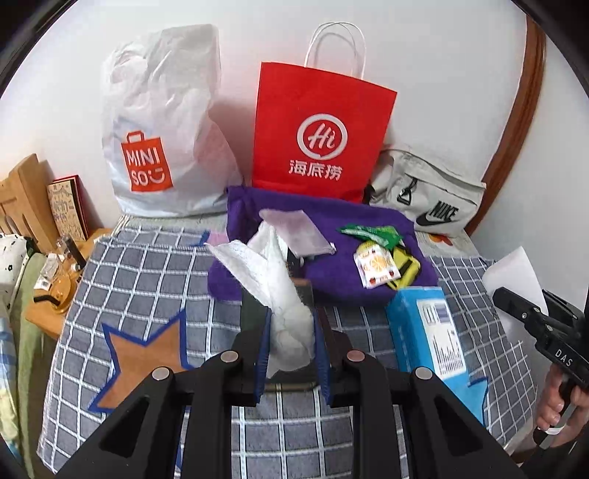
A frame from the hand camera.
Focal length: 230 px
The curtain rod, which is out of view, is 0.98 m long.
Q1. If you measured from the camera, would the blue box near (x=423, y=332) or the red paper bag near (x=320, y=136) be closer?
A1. The blue box

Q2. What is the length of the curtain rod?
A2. 0.98 m

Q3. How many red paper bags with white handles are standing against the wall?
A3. There is one red paper bag with white handles.

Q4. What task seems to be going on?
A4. Picking up a white cloth

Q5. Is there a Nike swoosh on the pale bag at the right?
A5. Yes, the pale bag has a Nike swoosh on it.

